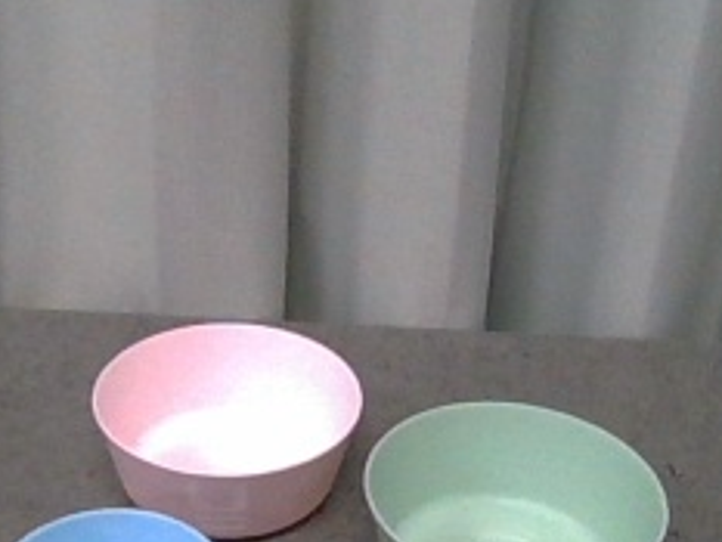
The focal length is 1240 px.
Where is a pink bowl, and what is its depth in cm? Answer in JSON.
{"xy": [227, 419], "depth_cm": 60.2}
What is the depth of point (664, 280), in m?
0.678
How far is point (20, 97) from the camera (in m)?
0.651
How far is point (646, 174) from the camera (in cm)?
65.2
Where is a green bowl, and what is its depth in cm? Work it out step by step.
Location: (522, 521)
Endpoints: (379, 528), (667, 528)
Apparent span = 667 - 379 = 288 px
True span ≈ 11.5 cm
Depth = focal length × true span / apparent span = 1240 × 11.5 / 288 = 49.5 cm
